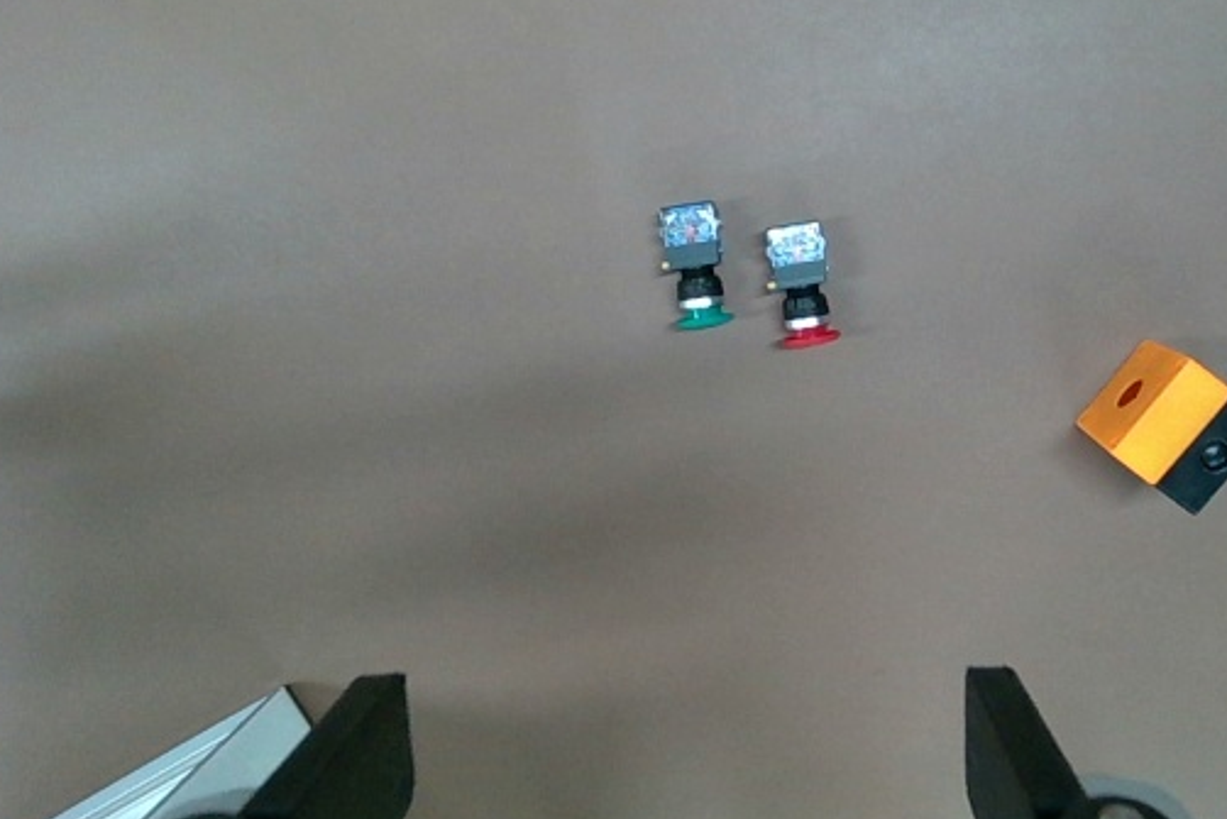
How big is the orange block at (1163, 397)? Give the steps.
Real span: about 6.9 cm
Edge pixels: (1116, 455), (1193, 361)
Span in pixels = sqrt((1193 - 1116)^2 + (455 - 361)^2) = 122 px
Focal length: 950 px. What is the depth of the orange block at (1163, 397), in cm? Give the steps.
Depth = focal length * real span / span in pixels = 950 * 6.9 / 122 = 53.7 cm
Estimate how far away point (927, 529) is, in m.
0.64
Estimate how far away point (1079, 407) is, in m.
0.62
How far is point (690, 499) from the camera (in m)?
0.64
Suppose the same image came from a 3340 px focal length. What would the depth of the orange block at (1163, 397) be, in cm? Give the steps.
Depth = focal length * real span / span in pixels = 3340 * 6.9 / 122 = 188.9 cm
